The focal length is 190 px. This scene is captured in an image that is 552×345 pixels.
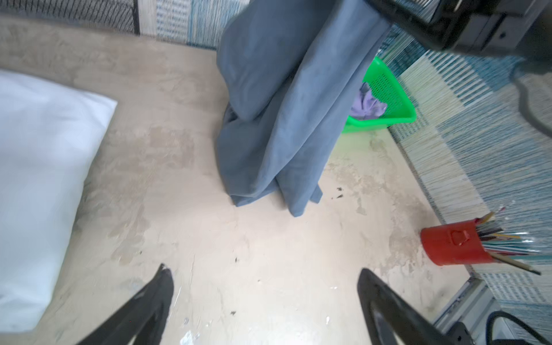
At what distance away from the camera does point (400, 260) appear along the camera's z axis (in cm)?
45.7

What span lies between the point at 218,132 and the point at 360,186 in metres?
0.379

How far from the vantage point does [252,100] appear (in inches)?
9.77

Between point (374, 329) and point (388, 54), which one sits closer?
point (374, 329)

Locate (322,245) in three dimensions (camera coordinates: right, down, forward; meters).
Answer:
(0.114, 0.148, 0.385)

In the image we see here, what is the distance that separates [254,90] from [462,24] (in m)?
0.183

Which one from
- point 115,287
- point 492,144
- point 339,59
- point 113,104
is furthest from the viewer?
point 492,144

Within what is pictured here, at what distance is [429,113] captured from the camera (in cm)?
63.9

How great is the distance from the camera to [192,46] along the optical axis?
1.557 feet

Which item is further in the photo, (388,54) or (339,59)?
(388,54)

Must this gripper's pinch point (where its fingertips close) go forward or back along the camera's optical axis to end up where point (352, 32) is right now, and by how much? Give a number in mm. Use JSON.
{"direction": "forward", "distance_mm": 77}

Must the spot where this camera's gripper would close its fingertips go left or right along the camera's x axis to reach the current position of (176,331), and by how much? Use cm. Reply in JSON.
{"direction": "left", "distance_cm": 11.2}

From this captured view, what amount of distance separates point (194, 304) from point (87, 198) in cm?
20.0

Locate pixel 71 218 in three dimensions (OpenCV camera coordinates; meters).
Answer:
(-0.222, 0.056, 0.222)

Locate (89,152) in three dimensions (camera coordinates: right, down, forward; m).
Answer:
(-0.226, -0.017, 0.249)

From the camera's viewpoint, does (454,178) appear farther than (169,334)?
Yes

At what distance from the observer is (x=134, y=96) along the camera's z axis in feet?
1.168

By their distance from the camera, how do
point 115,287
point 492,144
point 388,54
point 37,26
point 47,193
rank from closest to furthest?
point 47,193
point 115,287
point 37,26
point 492,144
point 388,54

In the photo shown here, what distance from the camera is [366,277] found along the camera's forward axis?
8.7cm

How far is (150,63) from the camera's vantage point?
1.308 ft

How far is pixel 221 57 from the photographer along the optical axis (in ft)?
0.792

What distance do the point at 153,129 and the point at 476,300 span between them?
2.826 feet

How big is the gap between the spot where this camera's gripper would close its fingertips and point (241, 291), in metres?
0.240

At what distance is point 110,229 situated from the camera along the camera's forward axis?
262 mm

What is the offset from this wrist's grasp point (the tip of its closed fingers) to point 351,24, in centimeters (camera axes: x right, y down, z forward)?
(7.6, -16.7, 7.5)

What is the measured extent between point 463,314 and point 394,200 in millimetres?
279

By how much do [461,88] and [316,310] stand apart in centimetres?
70.2
